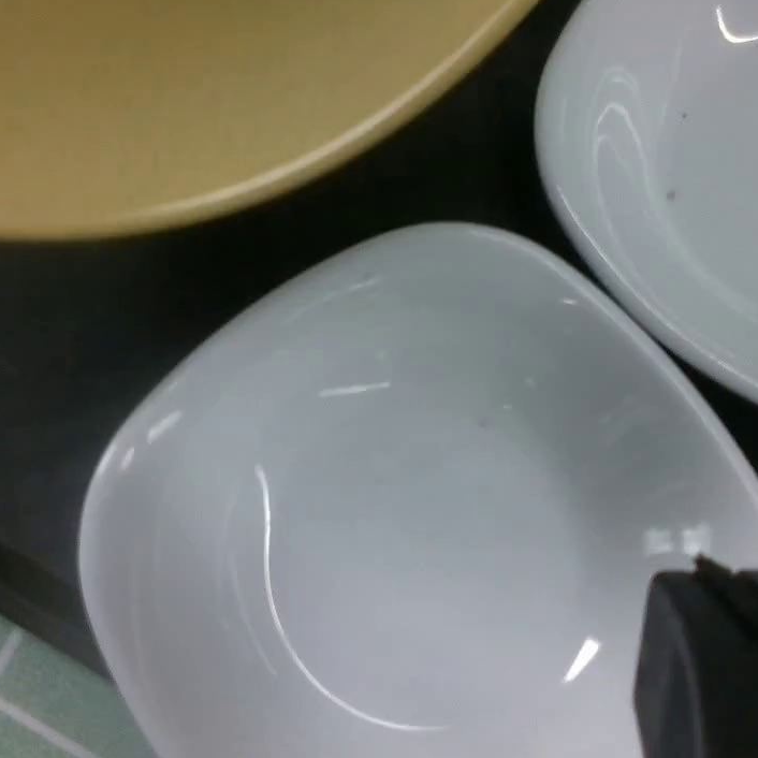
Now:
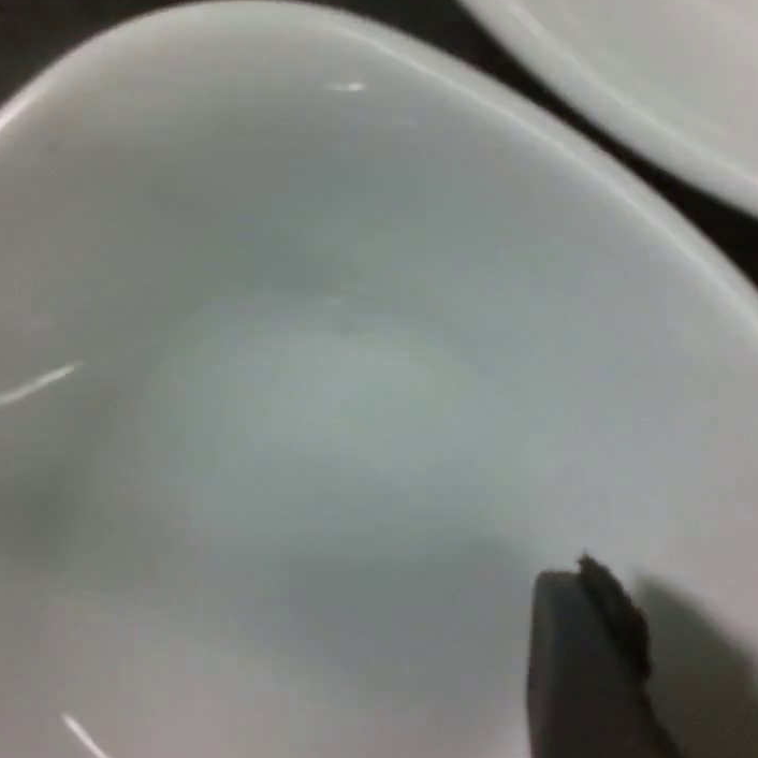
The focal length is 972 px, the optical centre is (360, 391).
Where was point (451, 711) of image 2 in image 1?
[510, 654]
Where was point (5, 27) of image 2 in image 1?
[305, 219]
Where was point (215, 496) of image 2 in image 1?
[382, 499]
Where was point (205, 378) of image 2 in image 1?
[391, 426]
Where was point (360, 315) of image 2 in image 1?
[490, 402]
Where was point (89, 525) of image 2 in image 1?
[304, 502]
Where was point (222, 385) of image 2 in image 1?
[400, 432]
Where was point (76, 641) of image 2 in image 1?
[284, 571]
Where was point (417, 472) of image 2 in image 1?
[509, 502]
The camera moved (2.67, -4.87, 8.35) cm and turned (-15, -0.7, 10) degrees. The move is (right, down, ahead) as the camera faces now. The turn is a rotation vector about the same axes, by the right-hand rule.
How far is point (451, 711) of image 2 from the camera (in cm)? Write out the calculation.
Match in image 1: (510, 654)
Lens distortion: small
Corrected for the turn = (510, 654) rotated by (15, 0.7, -10) degrees = (538, 365)
Shift in y = 365 − 711 = -346 px
Pixels from centre = 365 − 391 = -26 px
Depth = (focal length × move down − pixels from centre × move ahead) / shift = (972 × (-4.87) − (-26) × 8.35) / (-346) = (-4733.64 − (-217.1)) / (-346) = -4516.54 / (-346) = 13.1 cm
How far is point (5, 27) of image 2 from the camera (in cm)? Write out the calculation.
Match in image 1: (305, 219)
Lens distortion: small
Corrected for the turn = (305, 219) rotated by (15, 0.7, -10) degrees = (258, -49)
Shift in x = 258 − 5 = 253 px
Pixels from centre = 258 − 360 = -102 px
Depth = (focal length × move right − pixels from centre × move ahead) / shift = (972 × 2.67 − (-102) × 8.35) / 253 = (2595.24 − (-851.7)) / 253 = 3446.94 / 253 = 13.6 cm
